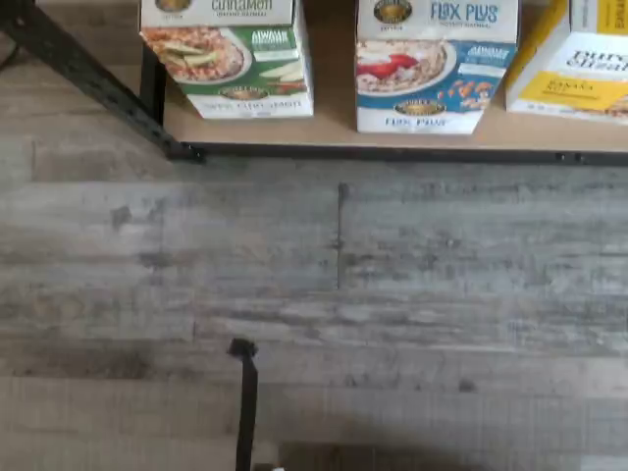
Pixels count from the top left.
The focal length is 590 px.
Straight-line distance, the surface at (46, 140) to the bottom shelf at (392, 151): four hundred fifty-two millimetres.
Straight-line distance, the surface at (393, 450) to the surface at (474, 277): two hundred twenty-nine millimetres.
Straight-line distance, the surface at (182, 386) to the surface at (264, 308): one hundred forty millimetres.
Straight-line distance, the surface at (424, 186) to the surface at (255, 96): two hundred forty-eight millimetres.
Ranking the surface at (255, 96) and the bottom shelf at (392, 151) by depth, the farther comes out as the bottom shelf at (392, 151).
The picture puts the surface at (46, 140) at a depth of seven hundred seventy-seven millimetres.
